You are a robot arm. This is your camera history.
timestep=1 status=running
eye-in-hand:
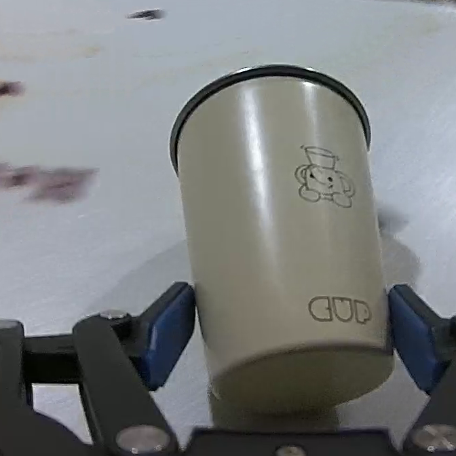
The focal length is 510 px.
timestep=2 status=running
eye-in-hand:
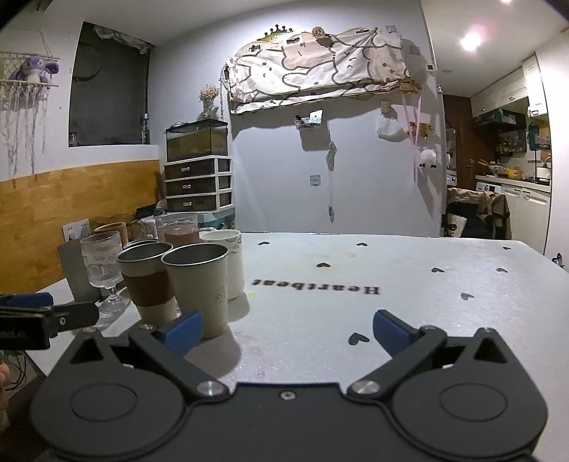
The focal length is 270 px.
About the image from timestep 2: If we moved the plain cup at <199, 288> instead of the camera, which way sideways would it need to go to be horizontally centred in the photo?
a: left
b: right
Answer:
b
